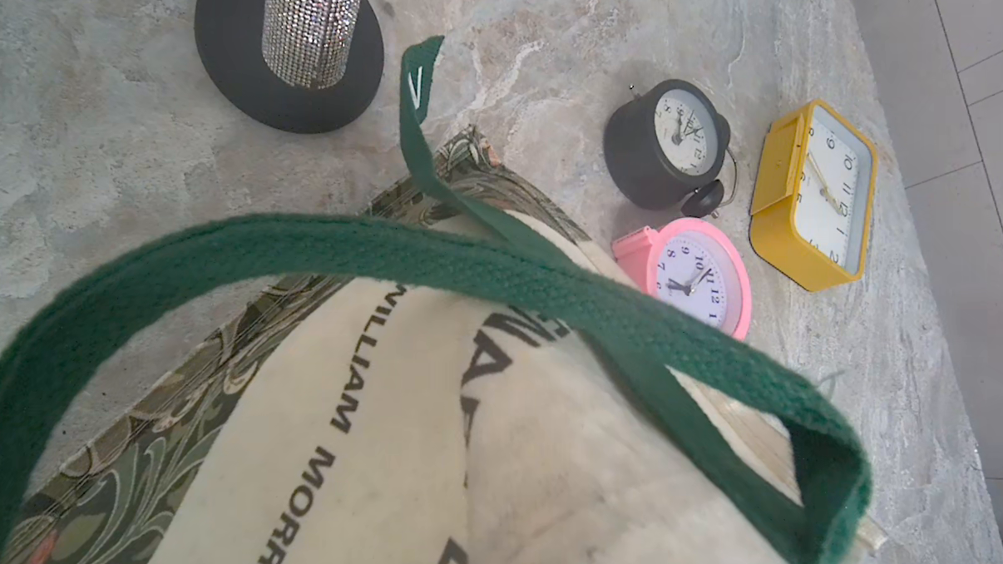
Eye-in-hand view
Where should a robot be, right or left of the yellow box clock near column 816, row 170, to push it away from the side edge of the picture it's nearest?
right
Would shoving the black twin-bell alarm clock near column 666, row 139 leftward bring it closer to the middle of the picture?
yes
